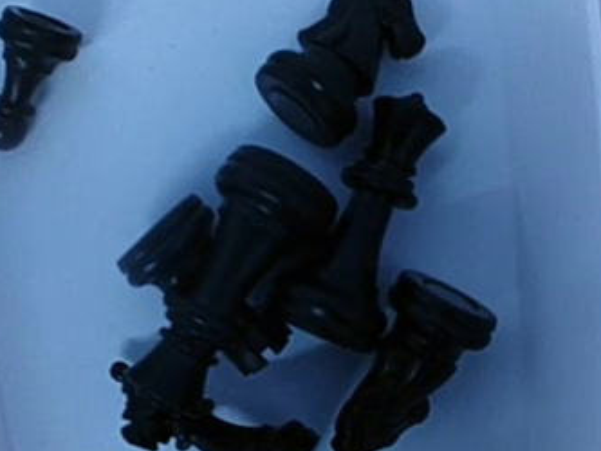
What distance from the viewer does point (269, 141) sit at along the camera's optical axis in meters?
0.103

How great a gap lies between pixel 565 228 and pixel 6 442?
0.107m

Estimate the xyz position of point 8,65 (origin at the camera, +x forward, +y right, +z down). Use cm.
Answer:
(9.7, -5.2, -2.8)

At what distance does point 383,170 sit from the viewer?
9.1cm

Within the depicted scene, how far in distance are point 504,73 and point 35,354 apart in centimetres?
9.8

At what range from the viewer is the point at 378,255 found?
0.304 feet

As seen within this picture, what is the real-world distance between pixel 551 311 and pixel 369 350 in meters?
0.028

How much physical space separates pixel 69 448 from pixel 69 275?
0.033 meters

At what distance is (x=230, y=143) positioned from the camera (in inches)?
4.08

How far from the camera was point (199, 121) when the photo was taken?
10.4 cm

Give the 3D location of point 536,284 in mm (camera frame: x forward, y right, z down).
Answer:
(92, 38, 9)

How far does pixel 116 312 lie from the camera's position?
0.105m

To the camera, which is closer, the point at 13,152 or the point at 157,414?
the point at 157,414

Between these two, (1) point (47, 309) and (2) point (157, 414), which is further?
(1) point (47, 309)

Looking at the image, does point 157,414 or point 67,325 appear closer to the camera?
point 157,414

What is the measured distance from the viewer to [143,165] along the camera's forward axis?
10.4cm

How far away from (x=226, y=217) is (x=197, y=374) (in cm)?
2.3

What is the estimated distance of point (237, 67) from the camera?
10.3 cm

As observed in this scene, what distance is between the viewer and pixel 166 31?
104 mm

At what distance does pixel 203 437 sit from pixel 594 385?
0.061 meters

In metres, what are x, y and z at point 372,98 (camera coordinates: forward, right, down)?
(0.099, 0.011, -0.021)
